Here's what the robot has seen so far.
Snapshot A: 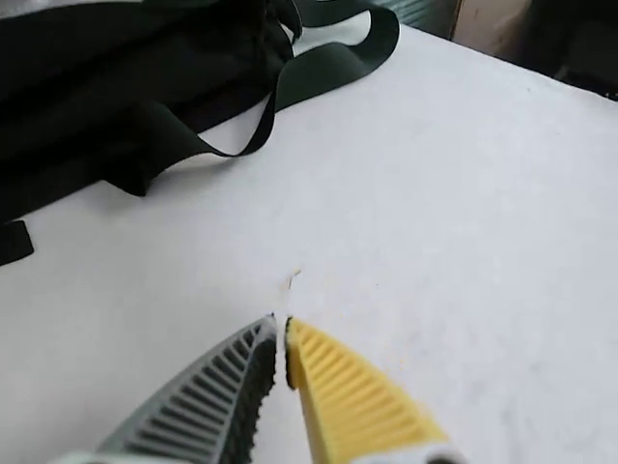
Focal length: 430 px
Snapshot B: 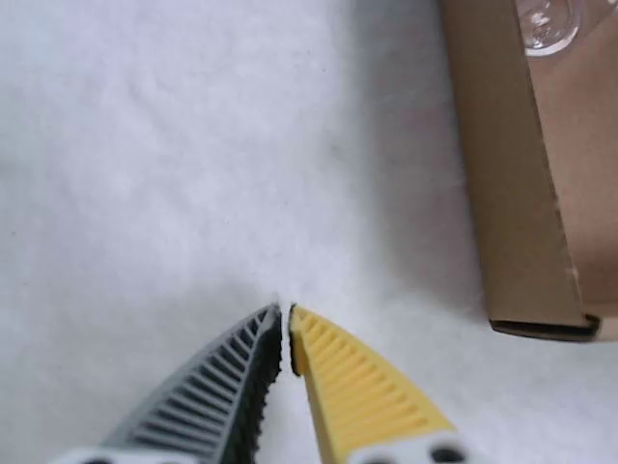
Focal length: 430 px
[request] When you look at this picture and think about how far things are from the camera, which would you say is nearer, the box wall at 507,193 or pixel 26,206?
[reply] the box wall at 507,193
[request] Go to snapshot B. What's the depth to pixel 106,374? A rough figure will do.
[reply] 0.15 metres
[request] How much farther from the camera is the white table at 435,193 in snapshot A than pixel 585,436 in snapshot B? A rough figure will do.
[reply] 0.15 metres
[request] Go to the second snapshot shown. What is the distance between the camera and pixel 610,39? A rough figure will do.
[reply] 0.17 metres
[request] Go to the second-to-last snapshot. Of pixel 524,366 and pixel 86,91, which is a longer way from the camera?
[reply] pixel 86,91
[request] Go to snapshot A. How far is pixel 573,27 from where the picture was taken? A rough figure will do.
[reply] 1.22 metres
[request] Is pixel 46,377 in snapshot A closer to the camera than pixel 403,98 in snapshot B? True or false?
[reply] false
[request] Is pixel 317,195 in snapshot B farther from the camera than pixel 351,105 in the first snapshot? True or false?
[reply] false
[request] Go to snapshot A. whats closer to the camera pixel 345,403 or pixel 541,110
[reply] pixel 345,403
